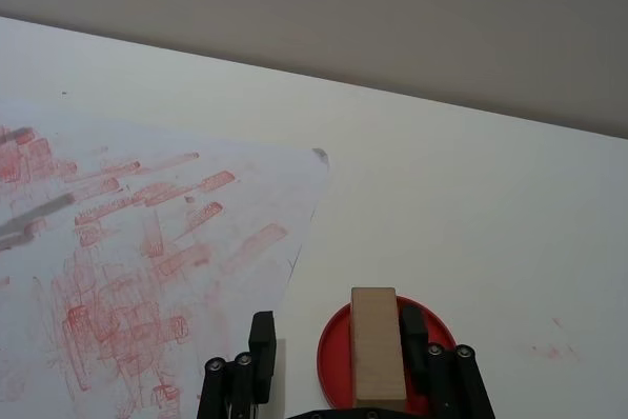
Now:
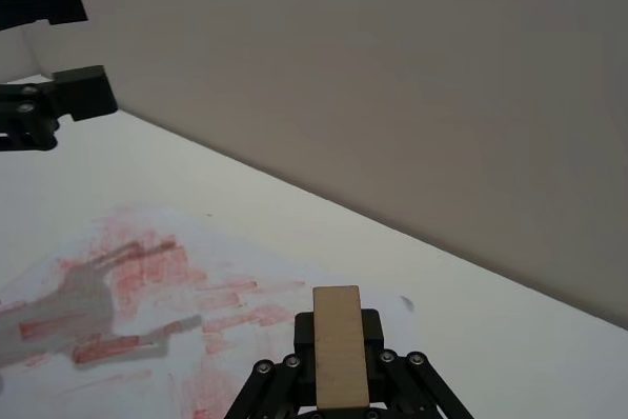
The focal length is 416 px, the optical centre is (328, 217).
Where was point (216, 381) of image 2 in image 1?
[96, 273]
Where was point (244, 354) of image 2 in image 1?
[128, 238]
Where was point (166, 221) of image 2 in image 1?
[19, 115]
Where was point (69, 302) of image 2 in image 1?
out of view
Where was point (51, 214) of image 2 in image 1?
out of view
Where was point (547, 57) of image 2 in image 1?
out of view
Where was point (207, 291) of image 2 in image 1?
[78, 181]
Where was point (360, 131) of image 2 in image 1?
out of view
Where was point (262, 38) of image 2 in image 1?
out of view
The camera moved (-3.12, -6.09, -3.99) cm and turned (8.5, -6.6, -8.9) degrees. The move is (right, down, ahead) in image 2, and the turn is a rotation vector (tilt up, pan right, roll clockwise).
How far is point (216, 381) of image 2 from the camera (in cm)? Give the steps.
Same point in image 1: (96, 273)
Lens distortion: small
Corrected for the turn = (96, 273) rotated by (-8.5, 6.6, 8.9) degrees = (140, 300)
Shift in y = 300 - 381 = -81 px
Pixels from centre = 300 - 217 = 83 px
Depth = (focal length * move down - pixels from centre * move ahead) / shift = (416 * (-6.09) - 83 * (-3.99)) / (-81) = (-2533.44 - (-331.17)) / (-81) = -2202.27 / (-81) = 27.2 cm
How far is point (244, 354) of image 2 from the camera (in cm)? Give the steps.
Same point in image 1: (128, 238)
Lens distortion: small
Corrected for the turn = (128, 238) rotated by (-8.5, 6.6, 8.9) degrees = (176, 271)
Shift in y = 271 - 354 = -83 px
Pixels from centre = 271 - 217 = 54 px
Depth = (focal length * move down - pixels from centre * move ahead) / shift = (416 * (-6.09) - 54 * (-3.99)) / (-83) = (-2533.44 - (-215.46)) / (-83) = -2317.98 / (-83) = 27.9 cm
